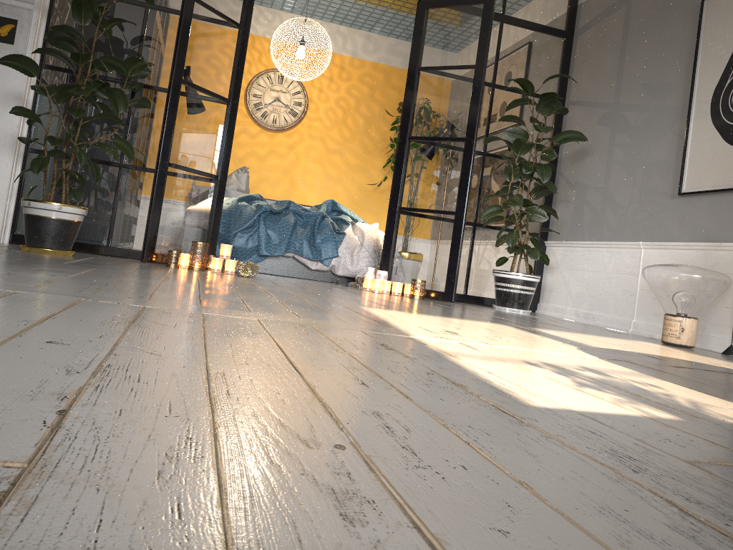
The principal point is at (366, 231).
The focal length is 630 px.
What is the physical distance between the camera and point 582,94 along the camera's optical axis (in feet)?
16.8

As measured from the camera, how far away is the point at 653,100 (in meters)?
4.26

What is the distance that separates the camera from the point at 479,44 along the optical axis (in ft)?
15.5

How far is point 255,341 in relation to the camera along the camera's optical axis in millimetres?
1403

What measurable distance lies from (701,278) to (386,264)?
7.51 feet

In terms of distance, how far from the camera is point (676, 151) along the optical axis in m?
3.98

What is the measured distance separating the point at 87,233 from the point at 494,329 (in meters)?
2.98

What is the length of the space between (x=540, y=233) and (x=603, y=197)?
2.44 ft

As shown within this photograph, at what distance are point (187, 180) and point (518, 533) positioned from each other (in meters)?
4.02

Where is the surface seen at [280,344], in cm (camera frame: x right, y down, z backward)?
(-19, 25, -140)

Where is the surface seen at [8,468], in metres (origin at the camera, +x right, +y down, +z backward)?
(-0.29, 0.19, -0.52)

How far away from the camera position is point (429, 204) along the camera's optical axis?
478 centimetres

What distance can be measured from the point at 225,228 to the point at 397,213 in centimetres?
136

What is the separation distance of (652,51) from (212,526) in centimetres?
464

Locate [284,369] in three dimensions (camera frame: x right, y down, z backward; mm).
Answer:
(-146, 244, -1125)

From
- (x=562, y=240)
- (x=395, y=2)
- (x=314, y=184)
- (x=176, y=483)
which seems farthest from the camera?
(x=314, y=184)

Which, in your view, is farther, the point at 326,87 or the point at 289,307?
the point at 326,87

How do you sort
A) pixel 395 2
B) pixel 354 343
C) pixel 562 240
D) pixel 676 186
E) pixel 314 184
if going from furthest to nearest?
pixel 314 184 → pixel 395 2 → pixel 562 240 → pixel 676 186 → pixel 354 343

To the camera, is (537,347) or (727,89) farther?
(727,89)

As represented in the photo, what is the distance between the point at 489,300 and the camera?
5.13m

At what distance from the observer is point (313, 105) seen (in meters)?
7.48

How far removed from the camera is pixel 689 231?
3.78m
